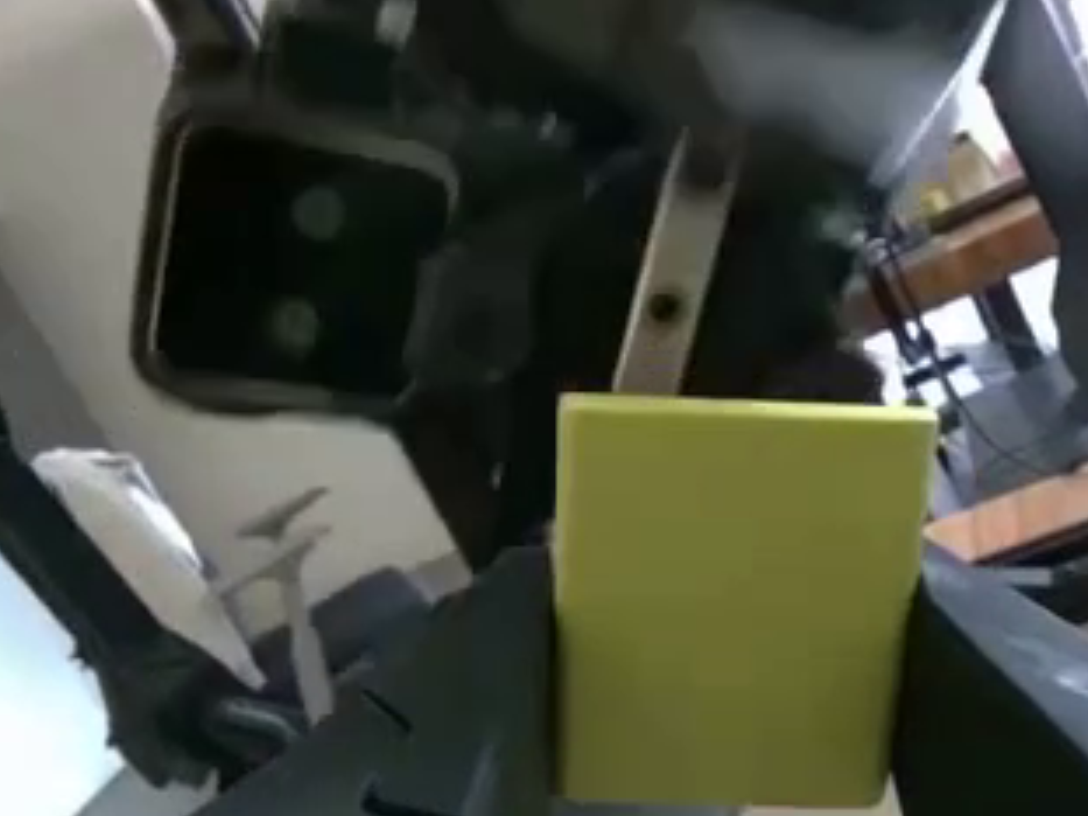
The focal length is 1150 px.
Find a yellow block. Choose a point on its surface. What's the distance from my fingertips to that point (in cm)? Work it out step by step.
Where the fingertips would meet: pixel (742, 604), depth ≈ 10.9 cm
Yellow block: pixel (736, 506), depth ≈ 8.9 cm
Forward = object depth − fingertip depth = 8.9 − 10.9 = -2.0 cm
Right of the fingertips ≈ -0.2 cm
Down from the fingertips ≈ -1.1 cm
Total distance = √(forward² + right² + down²) = √((-2.0)² + (-0.2)² + (-1.1)²) = 2.3 cm
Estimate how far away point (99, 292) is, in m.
3.655
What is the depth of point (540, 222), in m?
0.170
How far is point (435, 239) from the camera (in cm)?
18.1
